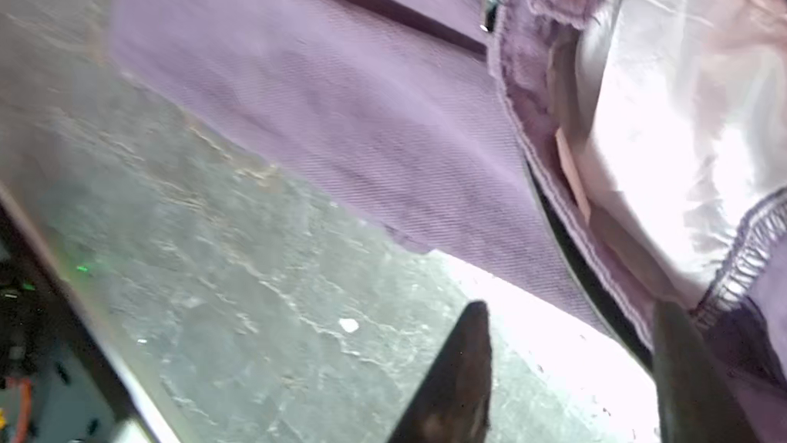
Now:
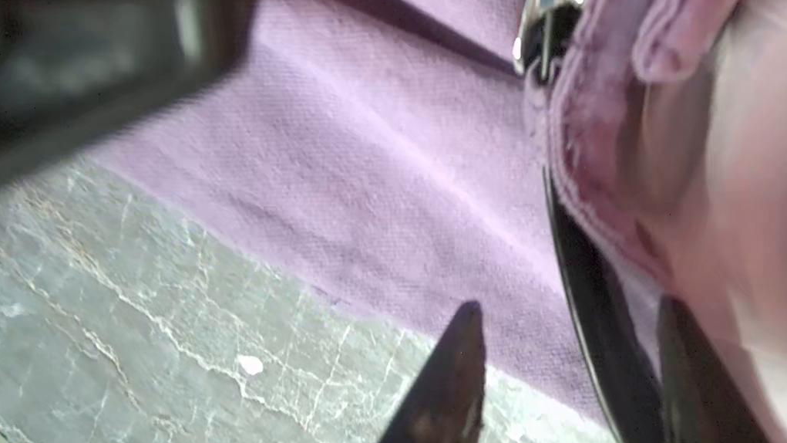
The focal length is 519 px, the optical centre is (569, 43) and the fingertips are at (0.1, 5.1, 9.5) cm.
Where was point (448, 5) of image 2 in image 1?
[458, 19]
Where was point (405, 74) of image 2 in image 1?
[433, 61]
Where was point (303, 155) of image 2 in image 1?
[377, 135]
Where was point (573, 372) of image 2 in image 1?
[568, 285]
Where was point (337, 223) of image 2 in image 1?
[399, 179]
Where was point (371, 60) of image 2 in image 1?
[413, 54]
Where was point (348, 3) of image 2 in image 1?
[398, 21]
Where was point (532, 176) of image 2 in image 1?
[506, 114]
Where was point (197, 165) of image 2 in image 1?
[315, 146]
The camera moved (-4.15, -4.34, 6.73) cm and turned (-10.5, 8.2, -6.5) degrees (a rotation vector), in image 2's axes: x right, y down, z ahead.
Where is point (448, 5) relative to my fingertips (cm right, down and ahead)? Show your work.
Match in image 1: (458, 19)
Lens distortion: small
Without the rotation = (458, 19) rotated by (10.5, -8.2, 6.5) degrees = (382, -99)
Disparity in y = -99 - 5 = -104 px
Pixels from centre = -99 - 43 = -142 px
Depth = (focal length · move down - pixels from centre · move ahead) / disparity = (519 · (-4.34) - (-142) · 6.73) / (-104) = (-2252.46 - (-955.66)) / (-104) = -1296.8 / (-104) = 12.5 cm
Right of the camera = (x - centre x) · depth / focal length = (448 - 569) · 12.5 / 519 = -2.9 cm
Down from the camera = (y - centre y) · depth / focal length = (5 - 43) · 12.5 / 519 = -0.9 cm
From the fingertips = (right, down, depth) - fingertips = (-2.9, -0.9, 12.5) - (0.1, 5.1, 9.5) = (-3.0, -6.0, 3.0) cm
Would closing now pinch that exact spot? no
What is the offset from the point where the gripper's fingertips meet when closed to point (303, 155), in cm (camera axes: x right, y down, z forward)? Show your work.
Match in image 1: (377, 135)
Lens distortion: small
Without the rotation = (377, 135) rotated by (10.5, -8.2, 6.5) degrees = (286, 14)
Disparity in y = 14 - 155 = -141 px
Pixels from centre = 14 - 43 = -29 px
Depth = (focal length · move down - pixels from centre · move ahead) / disparity = (519 · (-4.34) - (-29) · 6.73) / (-141) = (-2252.46 - (-195.17)) / (-141) = -2057.29 / (-141) = 14.6 cm
Right of the camera ≈ -7.5 cm
Down from the camera ≈ 2.9 cm
From the fingertips = (right, down, depth) - fingertips = (-7.5, 2.9, 14.6) - (0.1, 5.1, 9.5) = (-7.6, -2.2, 5.1) cm
Would closing now pinch that exact spot? no
